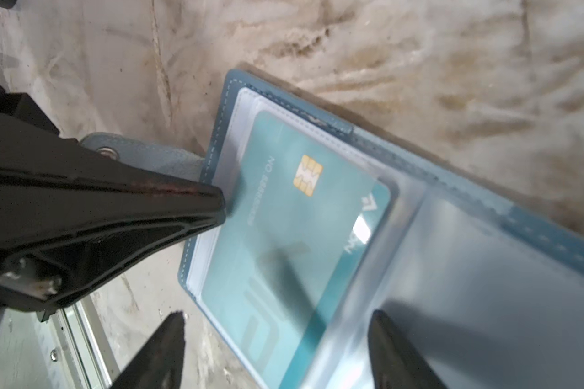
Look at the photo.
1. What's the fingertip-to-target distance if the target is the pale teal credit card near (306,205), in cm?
That's about 3.7 cm.
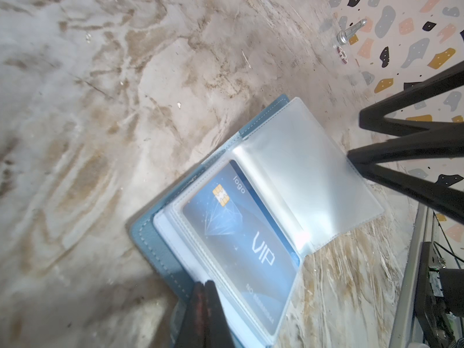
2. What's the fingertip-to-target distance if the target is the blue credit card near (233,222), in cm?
That's about 3.7 cm.
